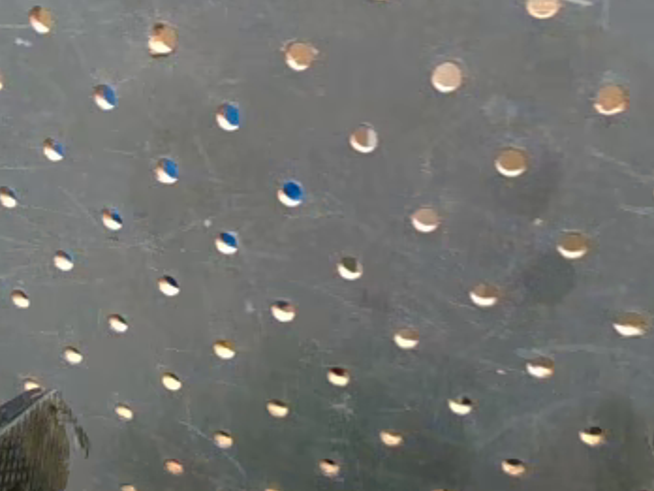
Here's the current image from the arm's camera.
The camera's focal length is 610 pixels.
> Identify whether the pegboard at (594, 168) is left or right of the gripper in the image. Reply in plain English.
I'm going with right.
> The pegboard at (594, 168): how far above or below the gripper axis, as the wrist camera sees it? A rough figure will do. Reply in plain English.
1 inch up.
